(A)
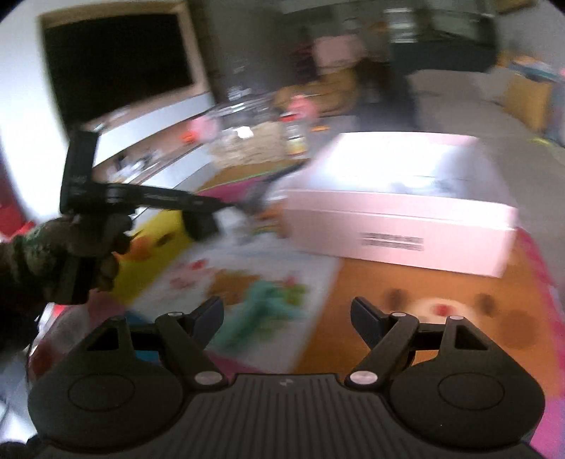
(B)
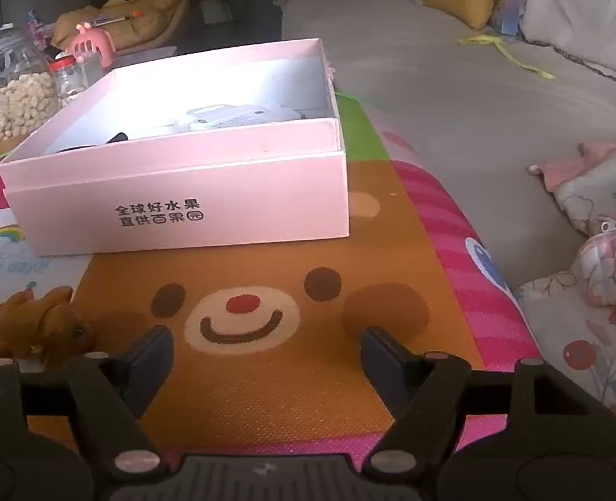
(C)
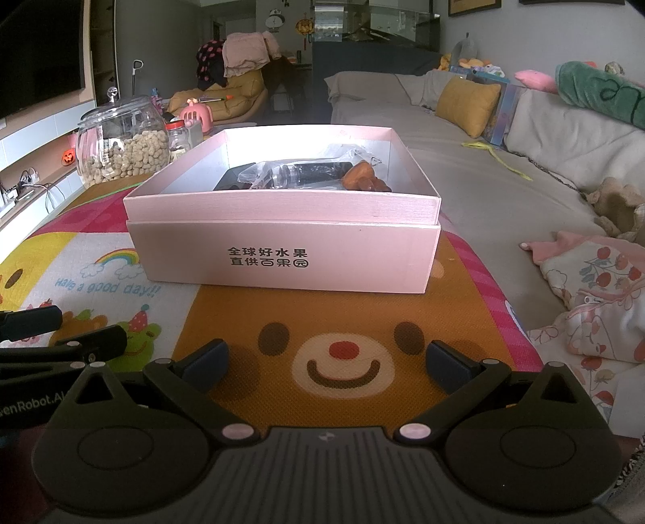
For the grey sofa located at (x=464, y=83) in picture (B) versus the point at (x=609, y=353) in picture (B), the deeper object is the grey sofa located at (x=464, y=83) in picture (B).
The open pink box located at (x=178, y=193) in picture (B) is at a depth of 21.3cm.
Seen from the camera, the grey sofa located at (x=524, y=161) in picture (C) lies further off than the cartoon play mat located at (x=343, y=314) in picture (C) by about 58.4cm.
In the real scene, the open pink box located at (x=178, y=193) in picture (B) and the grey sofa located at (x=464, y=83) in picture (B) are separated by 58.6cm, point to point.
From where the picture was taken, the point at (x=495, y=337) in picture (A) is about 13.2cm away.
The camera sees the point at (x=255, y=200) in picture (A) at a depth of 31.8cm.
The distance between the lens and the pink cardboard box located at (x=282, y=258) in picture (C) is 17.6cm.
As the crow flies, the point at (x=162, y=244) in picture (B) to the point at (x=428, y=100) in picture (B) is 48.9cm.
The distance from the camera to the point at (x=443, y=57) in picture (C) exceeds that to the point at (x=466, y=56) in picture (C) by 33.5cm.
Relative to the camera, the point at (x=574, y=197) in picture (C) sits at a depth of 54.3cm.
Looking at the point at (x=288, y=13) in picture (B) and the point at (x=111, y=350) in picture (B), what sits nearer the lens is the point at (x=111, y=350) in picture (B).
